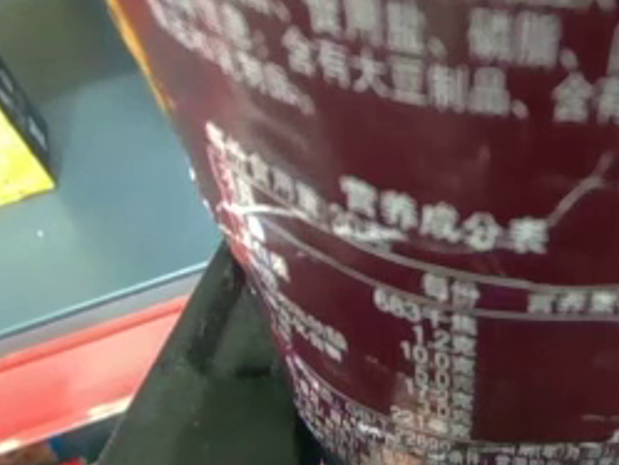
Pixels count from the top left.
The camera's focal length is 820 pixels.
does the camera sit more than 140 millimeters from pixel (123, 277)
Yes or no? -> yes
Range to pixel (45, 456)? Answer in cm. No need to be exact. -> The camera is 71 centimeters from pixel (45, 456).
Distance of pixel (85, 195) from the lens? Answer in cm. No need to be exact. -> Roughly 37 centimeters.
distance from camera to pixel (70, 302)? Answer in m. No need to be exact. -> Roughly 0.35 meters from the viewpoint.
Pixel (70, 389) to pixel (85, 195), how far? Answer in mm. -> It comes to 82 millimeters.
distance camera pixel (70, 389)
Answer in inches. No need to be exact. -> About 14 inches.
